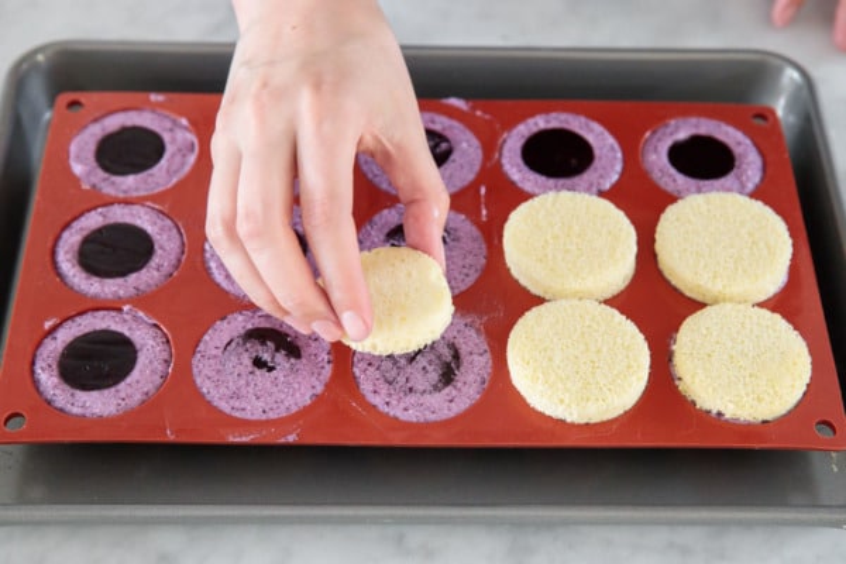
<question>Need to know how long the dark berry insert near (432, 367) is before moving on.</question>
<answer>about 28 mm</answer>
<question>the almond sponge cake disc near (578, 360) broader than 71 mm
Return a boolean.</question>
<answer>false</answer>
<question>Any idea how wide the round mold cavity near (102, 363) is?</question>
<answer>about 50 mm</answer>
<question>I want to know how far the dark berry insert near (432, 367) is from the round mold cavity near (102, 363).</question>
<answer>about 118 mm</answer>
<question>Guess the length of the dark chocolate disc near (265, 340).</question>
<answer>about 27 mm</answer>
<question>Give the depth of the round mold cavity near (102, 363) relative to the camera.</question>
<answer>about 576 mm</answer>
